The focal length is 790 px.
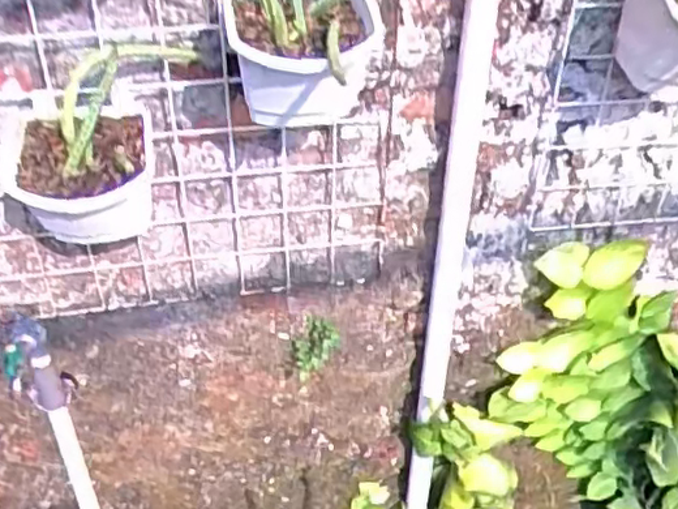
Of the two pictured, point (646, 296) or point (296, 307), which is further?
point (646, 296)

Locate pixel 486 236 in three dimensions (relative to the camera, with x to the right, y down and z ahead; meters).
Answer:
(0.188, -0.022, 0.995)

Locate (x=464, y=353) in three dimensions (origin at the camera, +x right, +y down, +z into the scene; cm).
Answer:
(17.8, 13.9, 111.1)

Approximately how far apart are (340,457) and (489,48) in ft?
2.12

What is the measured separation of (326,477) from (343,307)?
0.35 meters

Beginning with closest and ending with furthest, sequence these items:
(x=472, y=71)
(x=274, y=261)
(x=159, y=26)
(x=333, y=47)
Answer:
(x=333, y=47) < (x=159, y=26) < (x=472, y=71) < (x=274, y=261)

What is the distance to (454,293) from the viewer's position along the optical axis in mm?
1051

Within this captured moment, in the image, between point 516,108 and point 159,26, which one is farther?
point 516,108

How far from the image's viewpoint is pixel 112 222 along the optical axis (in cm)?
72.2

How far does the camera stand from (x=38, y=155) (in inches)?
28.29

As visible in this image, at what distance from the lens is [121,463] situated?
43.73 inches

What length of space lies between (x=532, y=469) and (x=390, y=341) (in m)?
0.43

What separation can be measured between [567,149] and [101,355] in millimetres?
628

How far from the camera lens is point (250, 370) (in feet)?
3.44

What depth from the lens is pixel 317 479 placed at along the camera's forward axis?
122.4cm

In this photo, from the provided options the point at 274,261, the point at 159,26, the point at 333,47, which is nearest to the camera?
the point at 333,47

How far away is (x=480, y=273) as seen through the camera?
103.2 cm

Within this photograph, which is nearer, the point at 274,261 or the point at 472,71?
the point at 472,71

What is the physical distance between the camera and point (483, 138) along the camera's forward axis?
3.024 feet

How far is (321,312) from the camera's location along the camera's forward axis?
1002 millimetres

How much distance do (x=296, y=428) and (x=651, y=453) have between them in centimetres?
55.6

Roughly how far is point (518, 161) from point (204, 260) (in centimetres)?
39.4

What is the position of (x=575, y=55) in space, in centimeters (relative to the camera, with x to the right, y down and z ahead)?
(27.1, -22.7, 89.3)
